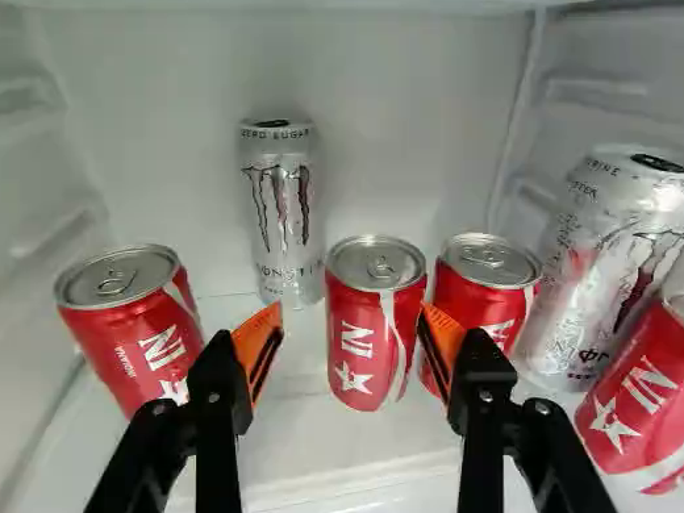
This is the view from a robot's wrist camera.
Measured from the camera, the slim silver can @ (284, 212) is 23.2 cm away.
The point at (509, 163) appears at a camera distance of 30.0 cm.
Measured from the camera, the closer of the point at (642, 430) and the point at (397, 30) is the point at (642, 430).
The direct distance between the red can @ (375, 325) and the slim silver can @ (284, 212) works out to 11.5 cm.
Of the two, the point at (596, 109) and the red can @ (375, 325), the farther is the point at (596, 109).
